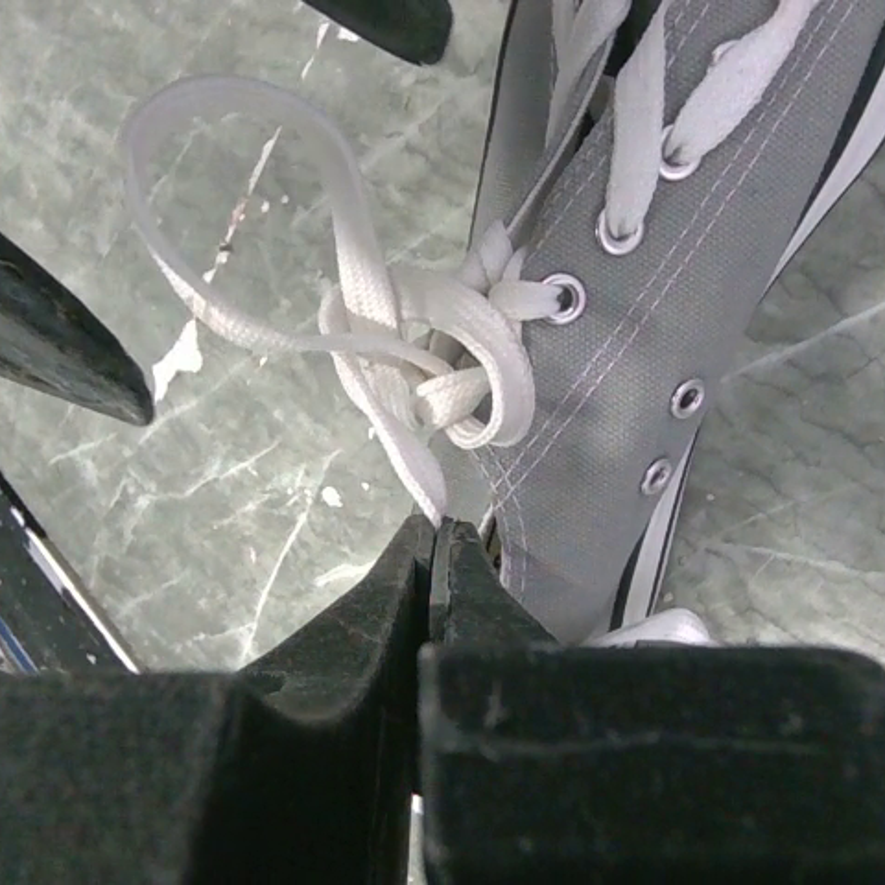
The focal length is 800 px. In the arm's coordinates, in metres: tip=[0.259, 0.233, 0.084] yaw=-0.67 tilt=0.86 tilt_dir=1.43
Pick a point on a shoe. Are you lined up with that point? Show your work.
Shoe: at (696, 120)
Spot straight below the gripper: (598, 470)
Offset right in the image ~ 0.039 m
Offset up in the image ~ 0.074 m
Image right, in the arm's axes = (cos(yaw), sin(yaw)) = (cos(-0.67), sin(-0.67)) = (0.784, -0.621)
Image up, in the arm's axes = (-sin(yaw), cos(yaw)) = (0.621, 0.784)
Move = offset right * image right + offset up * image up = 0.039 * (0.784, -0.621) + 0.074 * (0.621, 0.784) = (0.077, 0.034) m
Goal = tip + move = (0.259, 0.233) + (0.077, 0.034) = (0.336, 0.267) m
Length of the move = sqrt(0.077**2 + 0.034**2) = 0.084 m
Lined up (within 0.02 m)? 0.084 >= 0.02, so no
